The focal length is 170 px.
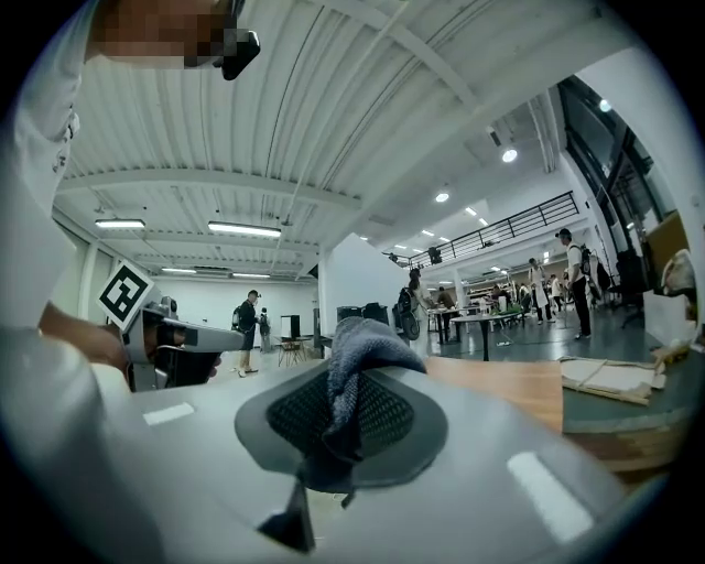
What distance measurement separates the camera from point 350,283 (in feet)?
14.37

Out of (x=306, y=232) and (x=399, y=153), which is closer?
(x=399, y=153)

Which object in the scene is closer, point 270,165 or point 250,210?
point 270,165

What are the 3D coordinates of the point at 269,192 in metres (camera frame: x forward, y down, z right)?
(1.862, -1.105, -1.014)

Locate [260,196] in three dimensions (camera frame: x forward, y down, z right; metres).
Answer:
(2.172, -1.232, -1.323)

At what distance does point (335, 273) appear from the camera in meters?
4.11

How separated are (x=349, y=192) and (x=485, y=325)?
2.48 m

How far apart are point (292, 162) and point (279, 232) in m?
1.28

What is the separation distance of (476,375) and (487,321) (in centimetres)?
86.1

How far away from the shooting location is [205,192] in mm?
1811

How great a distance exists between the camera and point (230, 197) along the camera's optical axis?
2.06m

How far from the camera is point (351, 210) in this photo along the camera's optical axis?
2.55 meters

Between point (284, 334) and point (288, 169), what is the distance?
9.444 feet

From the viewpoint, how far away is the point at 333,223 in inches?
123.67

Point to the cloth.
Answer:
[355, 369]

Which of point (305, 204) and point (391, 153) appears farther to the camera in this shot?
point (305, 204)

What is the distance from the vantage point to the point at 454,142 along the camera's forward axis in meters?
1.19

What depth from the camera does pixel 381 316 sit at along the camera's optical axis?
3892mm
